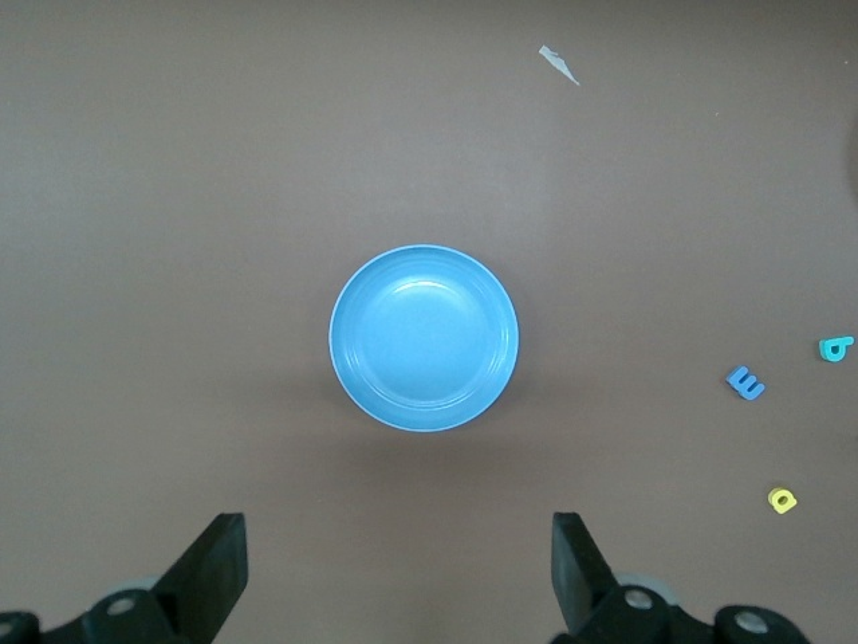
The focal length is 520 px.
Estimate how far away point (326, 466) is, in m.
0.581
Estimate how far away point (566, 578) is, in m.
0.134
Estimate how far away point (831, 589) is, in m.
0.588
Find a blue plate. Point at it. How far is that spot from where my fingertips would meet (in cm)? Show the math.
Where the fingertips would meet: at (400, 524), depth ≈ 16.4 cm
Blue plate: at (424, 328), depth ≈ 55.9 cm
Ahead = object depth - fingertip depth = 55.9 - 16.4 = 39.5 cm
Right of the fingertips ≈ 0.1 cm
Down from the fingertips ≈ -6.2 cm
Total distance = √(ahead² + right² + down²) = √(39.5² + 0.1² + (-6.2)²) = 40.0 cm
